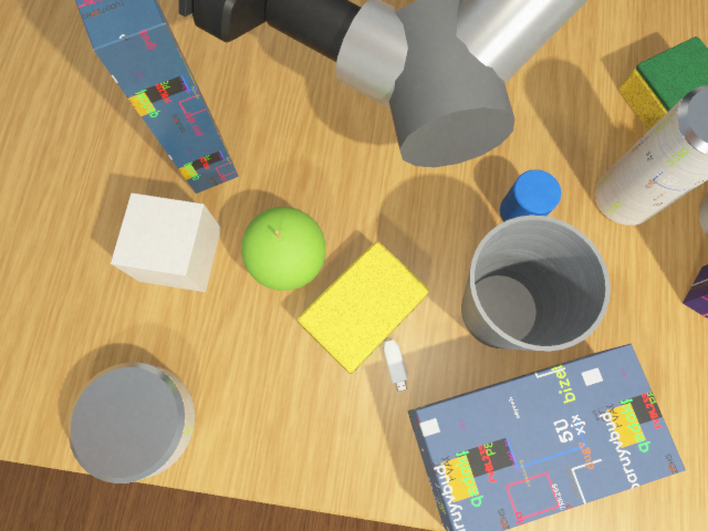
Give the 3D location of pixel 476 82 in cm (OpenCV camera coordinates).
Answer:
(7.6, -11.4, 34.2)

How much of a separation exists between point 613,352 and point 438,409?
129 mm

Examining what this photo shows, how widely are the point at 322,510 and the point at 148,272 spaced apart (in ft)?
0.729

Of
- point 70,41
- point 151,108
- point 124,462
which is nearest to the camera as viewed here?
point 151,108

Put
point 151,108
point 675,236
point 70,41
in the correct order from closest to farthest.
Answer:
point 151,108, point 675,236, point 70,41

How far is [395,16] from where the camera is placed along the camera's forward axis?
1.203 ft

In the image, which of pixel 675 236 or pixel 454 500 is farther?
pixel 675 236

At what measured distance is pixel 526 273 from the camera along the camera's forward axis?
43.7 centimetres

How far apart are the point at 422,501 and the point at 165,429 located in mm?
197

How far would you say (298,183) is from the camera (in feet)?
1.581

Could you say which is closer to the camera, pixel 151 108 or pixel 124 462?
pixel 151 108

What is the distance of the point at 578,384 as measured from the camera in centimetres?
37.6

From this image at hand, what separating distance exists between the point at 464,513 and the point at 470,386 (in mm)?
106

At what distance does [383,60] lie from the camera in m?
0.363

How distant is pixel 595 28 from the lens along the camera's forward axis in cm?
52.4

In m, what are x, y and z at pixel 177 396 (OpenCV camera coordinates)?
(-0.129, 0.096, 0.401)

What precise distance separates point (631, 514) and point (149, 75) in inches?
17.84

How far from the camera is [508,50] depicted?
13.74 inches

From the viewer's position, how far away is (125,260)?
0.404 meters

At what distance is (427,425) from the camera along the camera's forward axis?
36.9cm

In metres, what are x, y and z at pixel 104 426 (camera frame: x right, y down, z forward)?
(-0.180, 0.116, 0.394)

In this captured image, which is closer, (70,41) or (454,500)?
(454,500)

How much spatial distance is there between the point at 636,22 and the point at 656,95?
0.108 m
